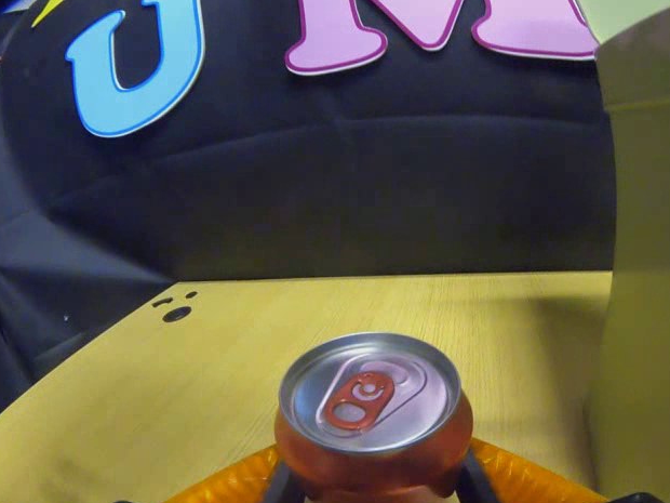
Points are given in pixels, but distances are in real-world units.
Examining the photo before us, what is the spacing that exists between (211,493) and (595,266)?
534 millimetres

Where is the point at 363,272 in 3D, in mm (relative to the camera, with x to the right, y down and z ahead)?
(44, 35, 534)

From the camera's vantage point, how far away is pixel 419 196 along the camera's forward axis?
1.386ft

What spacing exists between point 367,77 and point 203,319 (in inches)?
17.80

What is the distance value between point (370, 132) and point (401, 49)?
0.398ft

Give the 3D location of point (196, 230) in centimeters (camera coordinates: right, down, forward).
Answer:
(-24.0, -4.6, 57.1)

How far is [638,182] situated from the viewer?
124 mm

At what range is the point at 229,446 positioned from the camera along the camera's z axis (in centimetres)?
24.8

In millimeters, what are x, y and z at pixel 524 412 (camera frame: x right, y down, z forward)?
(147, 140, 217)

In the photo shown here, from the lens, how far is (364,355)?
4.15 inches

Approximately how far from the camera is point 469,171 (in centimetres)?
38.2

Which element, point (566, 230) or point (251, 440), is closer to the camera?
point (251, 440)

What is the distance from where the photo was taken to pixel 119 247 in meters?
0.647

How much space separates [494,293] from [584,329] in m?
0.137

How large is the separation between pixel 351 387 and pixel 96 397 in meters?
0.448

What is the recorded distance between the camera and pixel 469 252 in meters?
0.457

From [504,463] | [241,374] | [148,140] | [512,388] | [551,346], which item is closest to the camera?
[504,463]

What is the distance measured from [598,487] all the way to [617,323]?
0.127 meters

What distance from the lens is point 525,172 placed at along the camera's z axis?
360 mm

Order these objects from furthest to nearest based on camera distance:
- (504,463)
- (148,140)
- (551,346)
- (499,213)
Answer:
(148,140) → (499,213) → (551,346) → (504,463)

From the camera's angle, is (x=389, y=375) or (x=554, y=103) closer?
(x=389, y=375)

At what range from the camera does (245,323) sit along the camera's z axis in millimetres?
475

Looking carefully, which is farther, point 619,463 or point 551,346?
point 551,346
